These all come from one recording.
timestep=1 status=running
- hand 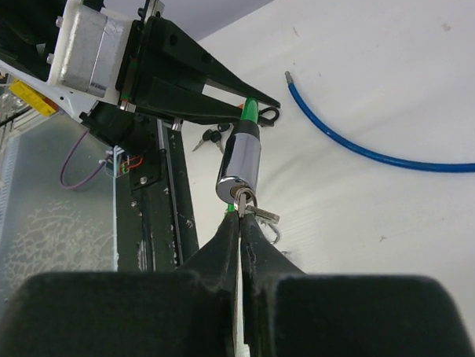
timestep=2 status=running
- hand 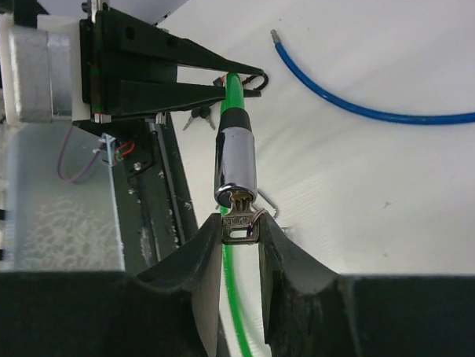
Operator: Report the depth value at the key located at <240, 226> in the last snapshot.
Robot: Around 14.0cm.
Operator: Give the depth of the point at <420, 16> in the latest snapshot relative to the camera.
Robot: Close to 40.9cm.
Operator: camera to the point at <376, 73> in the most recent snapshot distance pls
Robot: The depth is 41.8cm.
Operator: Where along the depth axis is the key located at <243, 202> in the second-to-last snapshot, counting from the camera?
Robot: I'd say 14.8cm.
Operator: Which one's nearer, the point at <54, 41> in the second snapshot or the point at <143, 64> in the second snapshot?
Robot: The point at <54, 41> in the second snapshot is nearer the lens.
